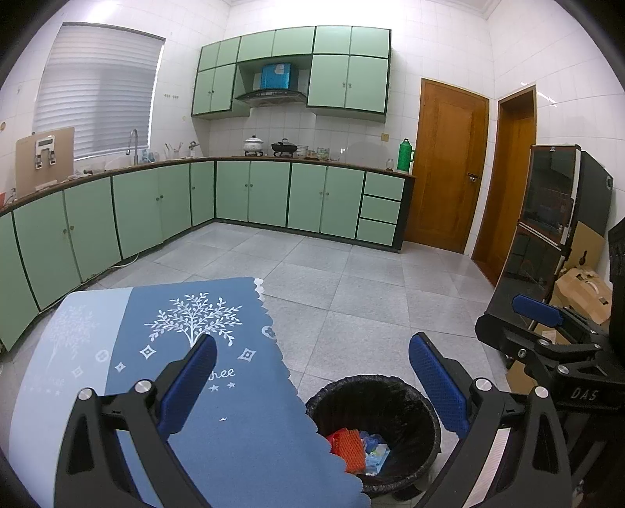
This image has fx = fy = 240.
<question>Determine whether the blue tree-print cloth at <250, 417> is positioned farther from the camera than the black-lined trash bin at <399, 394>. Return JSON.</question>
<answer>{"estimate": false}</answer>
